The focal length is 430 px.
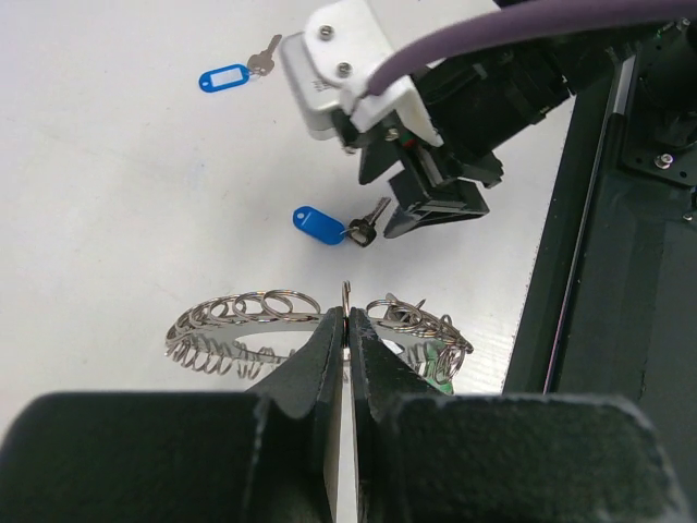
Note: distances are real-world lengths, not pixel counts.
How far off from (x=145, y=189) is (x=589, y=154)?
0.405 metres

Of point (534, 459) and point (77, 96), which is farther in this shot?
point (77, 96)

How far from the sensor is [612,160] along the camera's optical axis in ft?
1.275

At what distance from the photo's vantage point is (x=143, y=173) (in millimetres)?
372

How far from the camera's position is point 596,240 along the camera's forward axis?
36.4 cm

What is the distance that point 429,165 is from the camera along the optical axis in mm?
213

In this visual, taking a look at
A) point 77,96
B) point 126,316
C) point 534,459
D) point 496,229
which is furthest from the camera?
point 77,96

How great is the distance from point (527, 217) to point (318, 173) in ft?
0.612

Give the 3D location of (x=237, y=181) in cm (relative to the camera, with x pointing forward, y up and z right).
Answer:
(37.2, 7.6, -9.8)

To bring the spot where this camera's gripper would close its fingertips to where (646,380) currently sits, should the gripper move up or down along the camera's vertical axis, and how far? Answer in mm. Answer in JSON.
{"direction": "down", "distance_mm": 69}

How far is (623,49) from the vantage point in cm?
19.1

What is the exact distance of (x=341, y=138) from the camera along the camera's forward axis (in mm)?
186

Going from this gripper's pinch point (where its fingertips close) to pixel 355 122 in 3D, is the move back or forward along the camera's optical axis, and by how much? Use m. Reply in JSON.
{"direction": "forward", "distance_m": 0.028}

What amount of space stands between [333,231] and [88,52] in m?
0.307

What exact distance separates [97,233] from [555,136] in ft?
1.368

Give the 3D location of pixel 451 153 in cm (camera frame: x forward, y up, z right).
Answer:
(21.1, 5.7, 5.0)

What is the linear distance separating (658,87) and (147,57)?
1.586 ft

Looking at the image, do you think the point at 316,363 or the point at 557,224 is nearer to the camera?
the point at 316,363

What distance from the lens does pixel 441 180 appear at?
21.1 cm

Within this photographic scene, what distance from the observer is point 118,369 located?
317 millimetres

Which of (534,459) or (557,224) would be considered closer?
(534,459)

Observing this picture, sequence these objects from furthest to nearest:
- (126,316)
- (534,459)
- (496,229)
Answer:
(496,229), (126,316), (534,459)

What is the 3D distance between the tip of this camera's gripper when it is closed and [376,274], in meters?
0.201

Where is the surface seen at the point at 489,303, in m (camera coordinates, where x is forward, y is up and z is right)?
(0.344, -0.028, 0.112)

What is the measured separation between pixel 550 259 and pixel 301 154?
0.236 meters

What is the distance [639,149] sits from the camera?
15.18 inches

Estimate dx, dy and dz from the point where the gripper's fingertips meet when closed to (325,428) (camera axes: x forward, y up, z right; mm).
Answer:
(-97, -3, -2)
